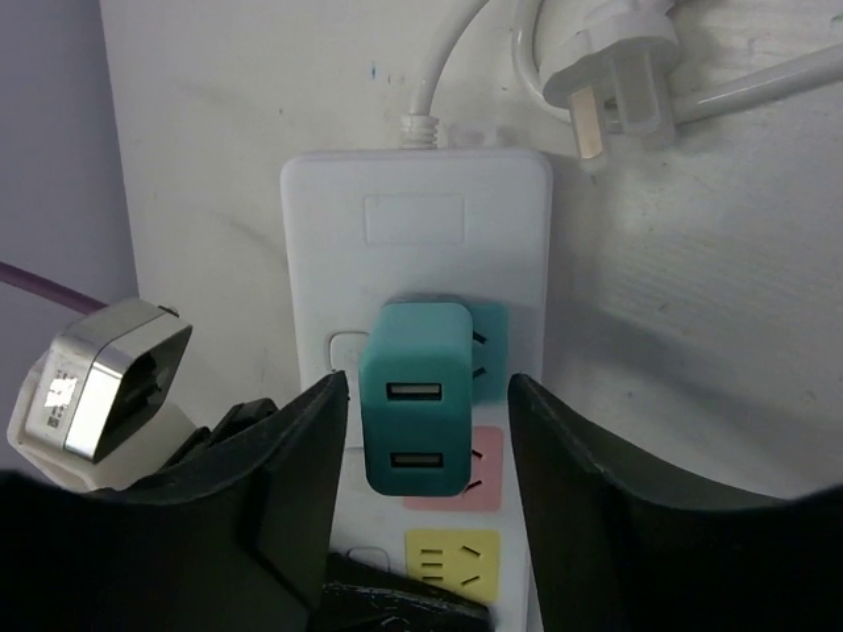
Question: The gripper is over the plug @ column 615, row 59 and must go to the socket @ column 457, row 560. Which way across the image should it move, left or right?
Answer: left

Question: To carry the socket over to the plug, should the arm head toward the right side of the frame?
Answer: yes

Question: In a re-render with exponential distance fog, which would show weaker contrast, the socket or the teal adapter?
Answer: the socket

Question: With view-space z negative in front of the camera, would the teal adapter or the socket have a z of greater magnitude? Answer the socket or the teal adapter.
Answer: the socket

